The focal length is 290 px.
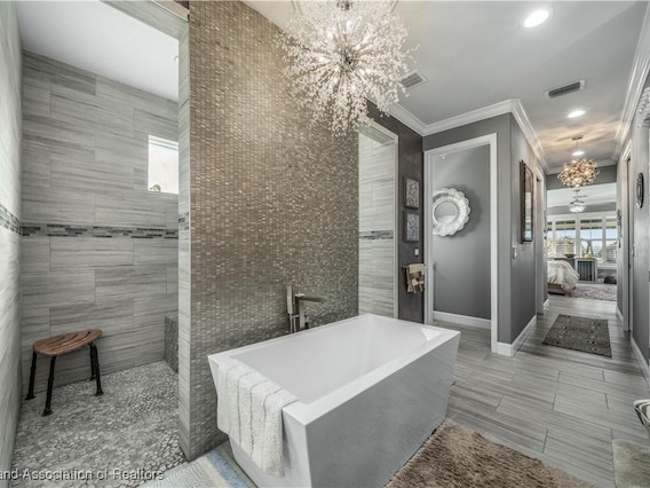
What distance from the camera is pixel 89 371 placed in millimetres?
2473

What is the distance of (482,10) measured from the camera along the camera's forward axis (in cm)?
195

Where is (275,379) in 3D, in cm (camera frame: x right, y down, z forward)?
(-30, 82, 171)

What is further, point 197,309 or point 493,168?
point 493,168

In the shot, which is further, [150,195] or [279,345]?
[150,195]

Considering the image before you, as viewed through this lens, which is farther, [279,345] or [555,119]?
[555,119]

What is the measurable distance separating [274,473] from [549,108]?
14.4 feet

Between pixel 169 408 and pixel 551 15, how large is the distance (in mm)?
3864

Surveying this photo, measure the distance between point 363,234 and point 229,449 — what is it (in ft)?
8.40

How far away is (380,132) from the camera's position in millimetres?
3149

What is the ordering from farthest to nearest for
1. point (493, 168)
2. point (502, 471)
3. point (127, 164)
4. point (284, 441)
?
1. point (493, 168)
2. point (127, 164)
3. point (502, 471)
4. point (284, 441)

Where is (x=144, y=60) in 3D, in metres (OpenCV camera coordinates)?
(-1.52, -1.54, 2.38)

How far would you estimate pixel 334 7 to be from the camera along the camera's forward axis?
1557mm

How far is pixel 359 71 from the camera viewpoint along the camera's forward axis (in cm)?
176

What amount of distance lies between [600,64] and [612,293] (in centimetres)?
715

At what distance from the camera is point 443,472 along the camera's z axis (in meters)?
1.52

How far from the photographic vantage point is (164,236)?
9.59 ft

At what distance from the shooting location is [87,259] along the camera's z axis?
246 centimetres

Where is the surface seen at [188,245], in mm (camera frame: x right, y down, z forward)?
(-780, 11, 1614)

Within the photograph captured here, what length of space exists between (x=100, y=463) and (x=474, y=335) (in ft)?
13.4

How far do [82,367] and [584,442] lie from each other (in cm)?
377

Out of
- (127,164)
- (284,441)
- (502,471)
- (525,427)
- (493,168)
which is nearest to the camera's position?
(284,441)

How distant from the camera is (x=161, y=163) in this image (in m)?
3.03
